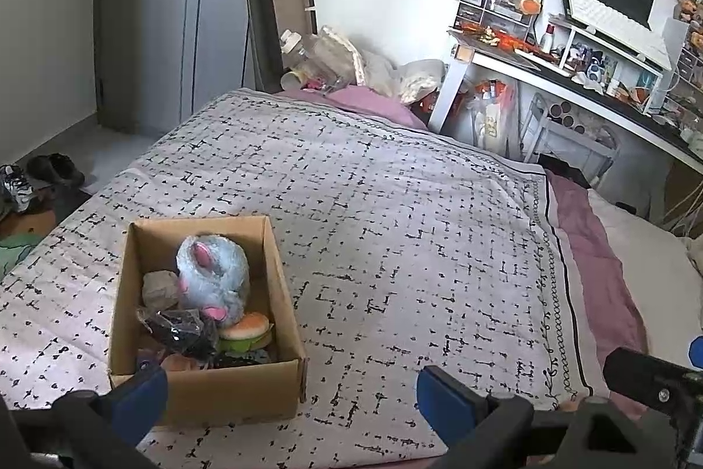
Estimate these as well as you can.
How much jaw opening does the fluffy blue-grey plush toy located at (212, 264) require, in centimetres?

6.9cm or so.

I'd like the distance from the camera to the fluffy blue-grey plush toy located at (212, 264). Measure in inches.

Depth: 17.2in.

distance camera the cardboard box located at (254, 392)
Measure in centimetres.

Estimated at 33.3cm.

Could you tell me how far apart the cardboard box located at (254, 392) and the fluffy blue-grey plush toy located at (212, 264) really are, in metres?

Somewhere around 0.154m.

